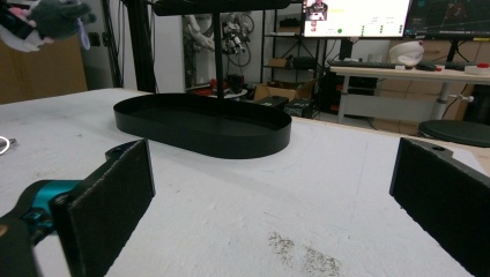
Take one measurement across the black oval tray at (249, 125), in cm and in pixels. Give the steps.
True size ≈ 25.4 cm
Edges: (115, 112), (289, 138)
Size in pixels = sqrt((289 - 115)^2 + (138 - 112)^2) = 176 px
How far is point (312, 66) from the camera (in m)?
2.873
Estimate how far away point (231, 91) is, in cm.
308.5
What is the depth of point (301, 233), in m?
0.188
